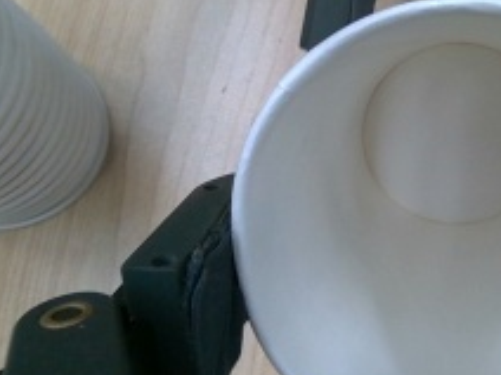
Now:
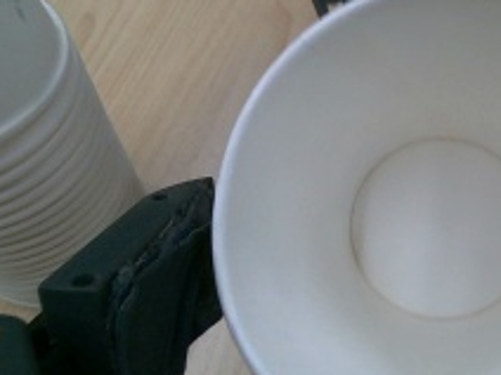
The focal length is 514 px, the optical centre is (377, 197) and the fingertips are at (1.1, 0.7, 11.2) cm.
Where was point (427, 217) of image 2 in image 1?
[443, 133]
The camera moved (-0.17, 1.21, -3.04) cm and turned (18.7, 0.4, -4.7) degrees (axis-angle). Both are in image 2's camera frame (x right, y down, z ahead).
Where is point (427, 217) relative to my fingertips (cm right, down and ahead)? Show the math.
In image 1: (443, 133)
Lens distortion: small
With the camera's turn undone = (443, 133) rotated by (-18.7, -0.4, 4.7) degrees = (438, 308)
Shift in y = 308 - 217 = 91 px
Pixels from centre = 308 - 197 = 111 px
Depth = (focal length * move down - pixels from centre * move ahead) / shift = (514 * 1.21 - 111 * (-3.04)) / 91 = (621.94 - (-337.44)) / 91 = 959.38 / 91 = 10.5 cm
Right of the camera = (x - centre x) * depth / focal length = (427 - 377) * 10.5 / 514 = 1.0 cm
Down from the camera = (y - centre y) * depth / focal length = (217 - 197) * 10.5 / 514 = 0.4 cm
From the fingertips = (right, down, depth) - fingertips = (1.0, 0.4, 10.5) - (1.1, 0.7, 11.2) = (-0.1, -0.3, -0.7) cm
Between the fingers? yes
